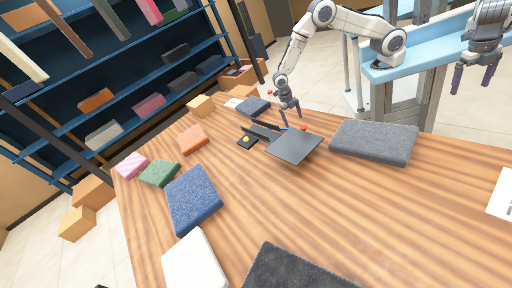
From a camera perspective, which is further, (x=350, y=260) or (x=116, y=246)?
(x=116, y=246)

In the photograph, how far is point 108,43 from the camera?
10.949 ft

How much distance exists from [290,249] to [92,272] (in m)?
2.442

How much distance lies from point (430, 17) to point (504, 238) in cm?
96.5

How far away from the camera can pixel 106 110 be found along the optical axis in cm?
358.7

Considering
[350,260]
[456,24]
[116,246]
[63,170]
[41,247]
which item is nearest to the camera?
[350,260]

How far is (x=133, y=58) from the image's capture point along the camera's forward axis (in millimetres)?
3612

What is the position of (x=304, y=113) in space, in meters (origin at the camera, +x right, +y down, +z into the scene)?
(0.321, -0.202, 1.296)

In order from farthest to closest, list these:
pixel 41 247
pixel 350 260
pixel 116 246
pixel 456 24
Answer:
pixel 41 247 > pixel 116 246 > pixel 456 24 > pixel 350 260

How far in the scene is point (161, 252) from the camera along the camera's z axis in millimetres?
921

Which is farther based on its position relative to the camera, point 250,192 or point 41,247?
point 41,247

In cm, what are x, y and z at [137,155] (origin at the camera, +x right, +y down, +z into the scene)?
(-100.5, 9.8, 166.4)

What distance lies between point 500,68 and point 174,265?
329.2 cm

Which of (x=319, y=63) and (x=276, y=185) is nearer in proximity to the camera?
(x=276, y=185)

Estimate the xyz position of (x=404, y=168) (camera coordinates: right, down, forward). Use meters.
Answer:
(0.590, 0.097, 0.780)

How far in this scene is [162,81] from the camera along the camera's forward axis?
4022mm

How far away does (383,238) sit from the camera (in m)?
0.638

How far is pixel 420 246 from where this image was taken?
59.0 cm

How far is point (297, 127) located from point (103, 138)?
350.3cm

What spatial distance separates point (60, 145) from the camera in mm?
2279

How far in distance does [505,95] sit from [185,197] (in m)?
2.784

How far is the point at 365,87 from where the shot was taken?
1.556m

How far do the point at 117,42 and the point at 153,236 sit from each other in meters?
3.778
